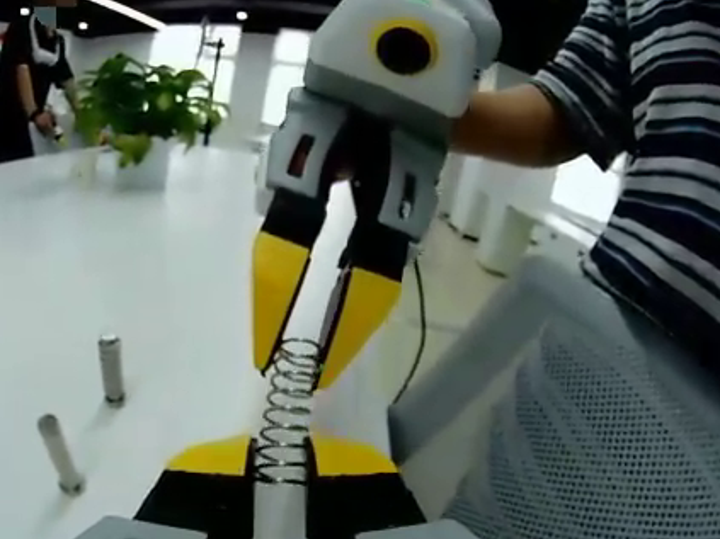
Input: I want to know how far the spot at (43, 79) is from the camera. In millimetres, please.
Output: 848
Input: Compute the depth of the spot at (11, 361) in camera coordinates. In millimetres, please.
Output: 172
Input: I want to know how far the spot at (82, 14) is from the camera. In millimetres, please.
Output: 2883
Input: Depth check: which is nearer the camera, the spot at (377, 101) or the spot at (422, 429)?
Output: spot at (377, 101)
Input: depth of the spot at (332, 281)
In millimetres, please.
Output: 480
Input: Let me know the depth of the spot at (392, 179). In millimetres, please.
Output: 157
